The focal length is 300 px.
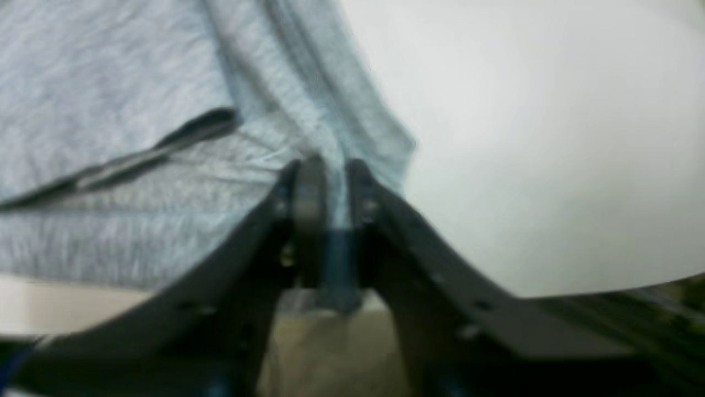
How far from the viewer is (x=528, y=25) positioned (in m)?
0.126

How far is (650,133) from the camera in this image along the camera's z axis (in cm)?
14.5

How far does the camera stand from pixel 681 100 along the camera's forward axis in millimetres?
146

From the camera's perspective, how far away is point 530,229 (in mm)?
142

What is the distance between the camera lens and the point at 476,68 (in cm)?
12.6

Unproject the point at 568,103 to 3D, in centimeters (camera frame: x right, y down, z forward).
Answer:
(9.7, -4.3, 13.5)

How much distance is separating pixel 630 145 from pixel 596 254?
0.180ft

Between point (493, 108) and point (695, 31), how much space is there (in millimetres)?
115

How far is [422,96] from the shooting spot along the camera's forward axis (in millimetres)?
124

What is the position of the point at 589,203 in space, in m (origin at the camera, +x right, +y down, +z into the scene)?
(0.114, 0.002, 0.145)

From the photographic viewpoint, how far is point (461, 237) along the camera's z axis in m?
0.136

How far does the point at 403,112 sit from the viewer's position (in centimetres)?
12.2

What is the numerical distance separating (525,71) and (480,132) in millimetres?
33

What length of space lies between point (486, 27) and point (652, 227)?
5.24 inches

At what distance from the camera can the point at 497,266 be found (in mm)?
141

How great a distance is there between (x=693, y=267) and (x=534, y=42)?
6.04 inches

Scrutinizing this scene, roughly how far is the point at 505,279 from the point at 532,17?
115mm

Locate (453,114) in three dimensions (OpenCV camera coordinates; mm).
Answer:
(42, -36, 127)
